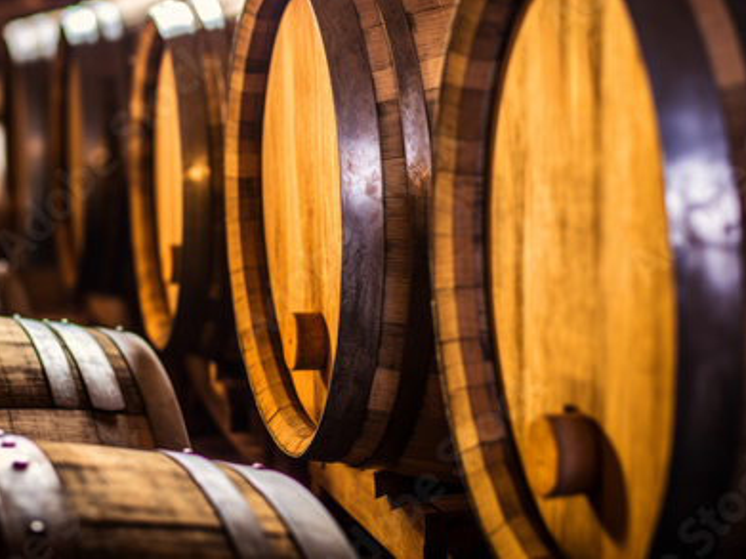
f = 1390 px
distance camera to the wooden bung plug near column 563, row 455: 1.22 m.
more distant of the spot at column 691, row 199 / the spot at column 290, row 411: The spot at column 290, row 411.
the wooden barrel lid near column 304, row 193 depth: 1.70 m.
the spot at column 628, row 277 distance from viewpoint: 1.19 m.
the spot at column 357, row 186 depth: 1.53 m.
